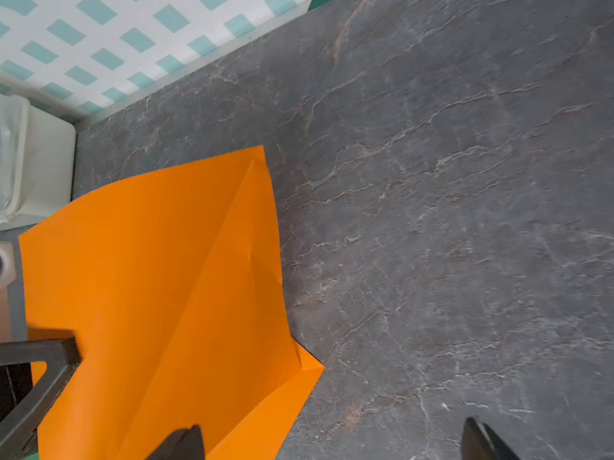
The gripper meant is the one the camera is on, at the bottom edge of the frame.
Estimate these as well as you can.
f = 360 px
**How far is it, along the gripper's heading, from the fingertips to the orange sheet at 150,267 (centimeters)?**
The orange sheet at 150,267 is 11.7cm ahead.

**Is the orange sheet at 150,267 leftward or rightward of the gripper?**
I'm going with left.

